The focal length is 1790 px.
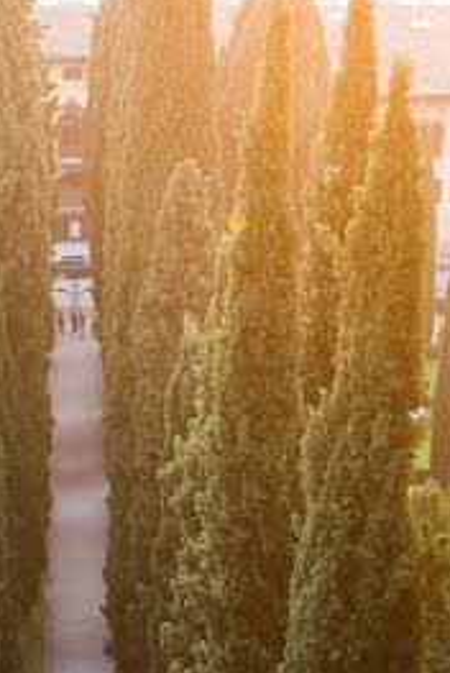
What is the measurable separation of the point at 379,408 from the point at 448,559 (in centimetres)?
510

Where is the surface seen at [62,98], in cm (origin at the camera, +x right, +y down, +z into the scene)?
(-703, -1030, 7771)

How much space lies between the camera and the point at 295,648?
17119mm

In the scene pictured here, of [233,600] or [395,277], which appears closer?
[395,277]

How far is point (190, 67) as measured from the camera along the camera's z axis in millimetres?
34886

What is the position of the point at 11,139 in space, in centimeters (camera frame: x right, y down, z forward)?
(-478, -441, 4011)

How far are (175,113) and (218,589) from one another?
662 inches

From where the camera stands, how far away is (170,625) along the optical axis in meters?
25.2

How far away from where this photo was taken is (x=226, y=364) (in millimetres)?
19531

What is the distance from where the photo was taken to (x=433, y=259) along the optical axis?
63.0m

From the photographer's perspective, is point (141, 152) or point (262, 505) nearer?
point (262, 505)

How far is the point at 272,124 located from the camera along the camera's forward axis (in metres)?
19.6

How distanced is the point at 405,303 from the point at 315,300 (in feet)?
12.6

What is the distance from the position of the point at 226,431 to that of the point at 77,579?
905 inches

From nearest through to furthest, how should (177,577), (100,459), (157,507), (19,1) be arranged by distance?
(177,577), (157,507), (19,1), (100,459)

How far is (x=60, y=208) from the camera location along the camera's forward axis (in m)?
76.0

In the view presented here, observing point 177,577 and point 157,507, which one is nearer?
point 177,577

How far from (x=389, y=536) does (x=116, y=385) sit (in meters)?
22.7

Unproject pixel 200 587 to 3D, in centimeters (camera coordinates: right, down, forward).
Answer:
(-30, 307, 2195)

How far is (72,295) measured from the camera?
218ft

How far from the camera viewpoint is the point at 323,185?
68.4 feet

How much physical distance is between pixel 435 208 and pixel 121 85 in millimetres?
27657

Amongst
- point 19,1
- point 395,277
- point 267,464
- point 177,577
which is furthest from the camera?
point 19,1
